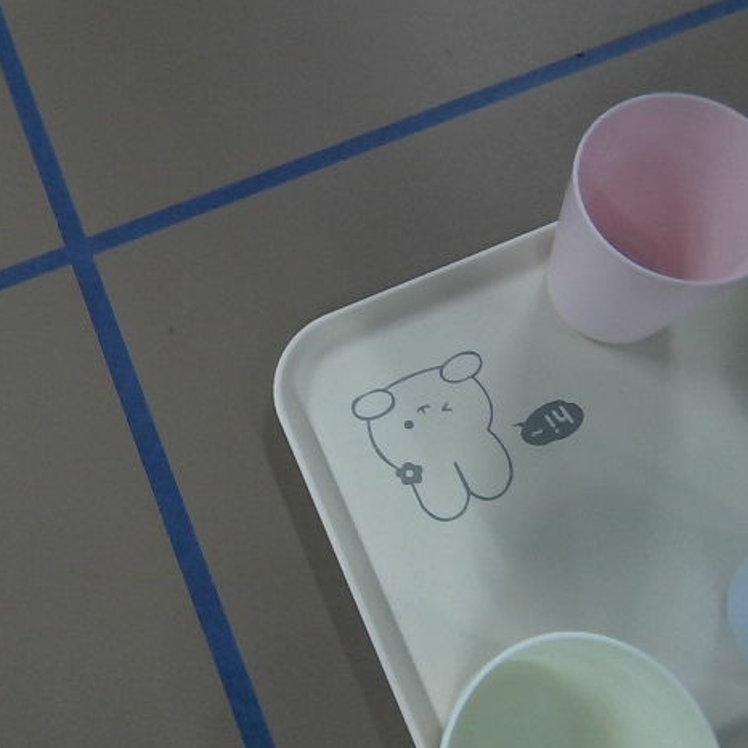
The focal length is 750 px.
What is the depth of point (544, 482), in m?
0.305
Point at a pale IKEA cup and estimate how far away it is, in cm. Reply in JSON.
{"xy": [681, 199], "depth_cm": 30.5}
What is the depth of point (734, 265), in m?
0.277
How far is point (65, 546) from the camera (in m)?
0.296
